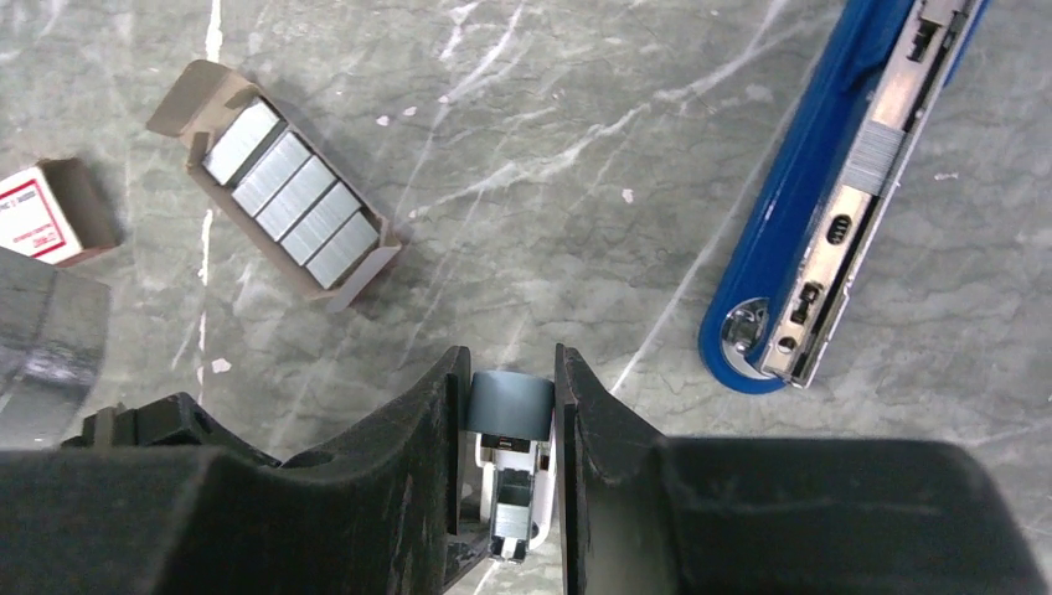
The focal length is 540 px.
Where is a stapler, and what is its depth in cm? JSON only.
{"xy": [806, 174], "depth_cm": 17.3}
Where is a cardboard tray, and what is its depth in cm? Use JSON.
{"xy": [372, 268], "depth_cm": 19.4}
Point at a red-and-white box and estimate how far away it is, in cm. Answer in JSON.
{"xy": [37, 211], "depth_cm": 20.4}
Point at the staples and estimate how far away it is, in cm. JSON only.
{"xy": [292, 192], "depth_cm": 20.0}
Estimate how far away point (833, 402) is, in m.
0.192
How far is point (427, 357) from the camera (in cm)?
20.9
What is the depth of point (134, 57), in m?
0.206
